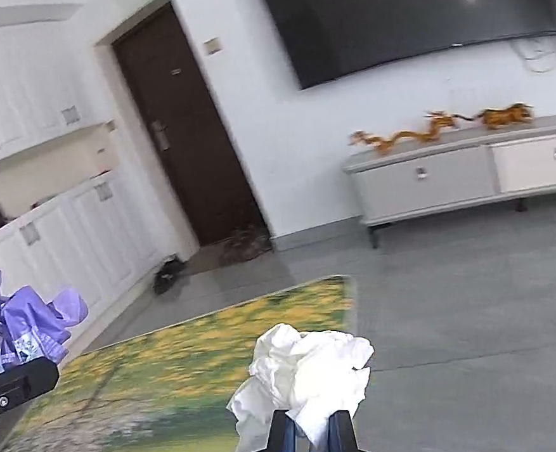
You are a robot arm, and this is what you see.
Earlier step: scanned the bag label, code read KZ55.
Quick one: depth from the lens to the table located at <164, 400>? ~41 cm
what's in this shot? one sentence A gripper with a crumpled white item at its jaws in a living room with a brown door, a wall-mounted TV and a low cabinet with orange animal figures on it.
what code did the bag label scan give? KZ55
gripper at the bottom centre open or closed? closed on the white item
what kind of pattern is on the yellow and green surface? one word floral
